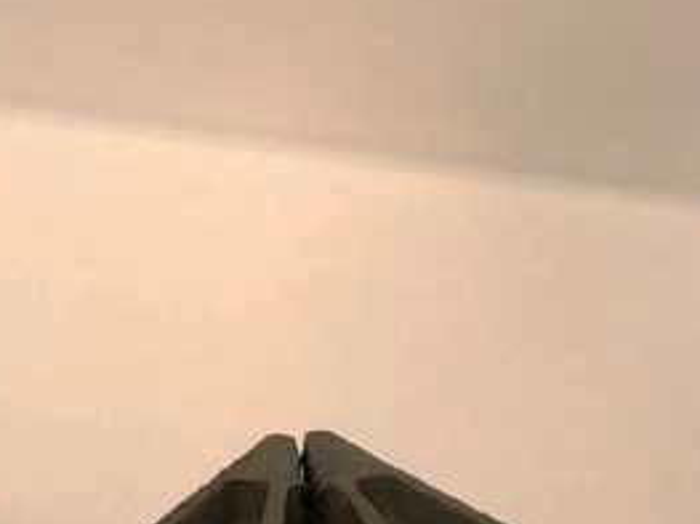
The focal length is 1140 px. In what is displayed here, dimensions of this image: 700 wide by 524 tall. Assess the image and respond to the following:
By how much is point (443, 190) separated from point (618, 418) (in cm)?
16.7

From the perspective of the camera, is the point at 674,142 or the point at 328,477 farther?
the point at 674,142

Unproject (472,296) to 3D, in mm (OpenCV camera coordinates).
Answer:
(62, 18, 599)

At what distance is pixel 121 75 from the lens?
65.0cm

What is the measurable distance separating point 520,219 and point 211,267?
0.561 feet

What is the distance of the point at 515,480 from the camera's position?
53.1 cm

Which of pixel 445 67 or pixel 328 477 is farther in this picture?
pixel 445 67

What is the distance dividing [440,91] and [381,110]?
0.04 meters

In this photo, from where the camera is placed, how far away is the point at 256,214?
0.63 metres

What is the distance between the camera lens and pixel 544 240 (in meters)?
0.62

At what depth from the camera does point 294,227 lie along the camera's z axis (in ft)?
2.06

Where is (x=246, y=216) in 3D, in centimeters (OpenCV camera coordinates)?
(-5.9, -2.5, 63.2)

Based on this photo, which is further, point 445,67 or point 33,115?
point 33,115

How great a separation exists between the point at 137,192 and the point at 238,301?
10.1 cm

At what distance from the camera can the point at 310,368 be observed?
0.57 meters

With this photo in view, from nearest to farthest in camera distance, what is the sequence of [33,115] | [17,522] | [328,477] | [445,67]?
[328,477] → [17,522] → [445,67] → [33,115]

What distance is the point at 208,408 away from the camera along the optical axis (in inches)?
21.77

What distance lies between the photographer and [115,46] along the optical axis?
0.63 meters

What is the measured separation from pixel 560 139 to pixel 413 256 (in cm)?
10.3

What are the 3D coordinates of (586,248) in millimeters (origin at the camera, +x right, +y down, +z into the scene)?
(124, -7, 619)

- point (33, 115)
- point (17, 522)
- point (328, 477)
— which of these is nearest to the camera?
point (328, 477)

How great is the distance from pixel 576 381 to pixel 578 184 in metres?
0.13

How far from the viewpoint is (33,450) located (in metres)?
0.54
